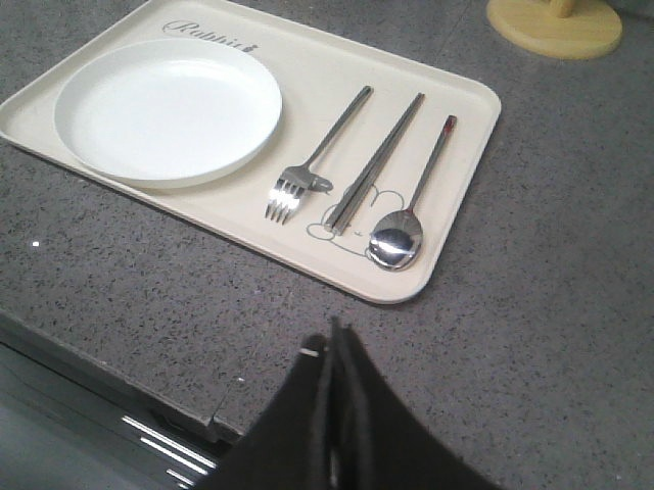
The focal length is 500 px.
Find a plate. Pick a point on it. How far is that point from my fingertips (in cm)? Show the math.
Where the fingertips would meet: at (336, 370), depth ≈ 11.7 cm
Plate: at (161, 112), depth ≈ 43.9 cm
Forward = object depth − fingertip depth = 43.9 − 11.7 = 32.2 cm
Right of the fingertips ≈ -14.3 cm
Down from the fingertips ≈ -13.6 cm
Straight-line distance = √(forward² + right² + down²) = √(32.2² + (-14.3)² + (-13.6)²) = 37.8 cm
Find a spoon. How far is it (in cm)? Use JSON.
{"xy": [395, 237], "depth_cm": 36.2}
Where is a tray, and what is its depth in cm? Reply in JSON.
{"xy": [319, 68], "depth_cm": 49.5}
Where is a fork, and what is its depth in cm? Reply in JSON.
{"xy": [296, 179], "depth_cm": 39.0}
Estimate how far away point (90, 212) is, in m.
0.375
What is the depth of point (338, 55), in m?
0.510
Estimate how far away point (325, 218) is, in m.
0.382
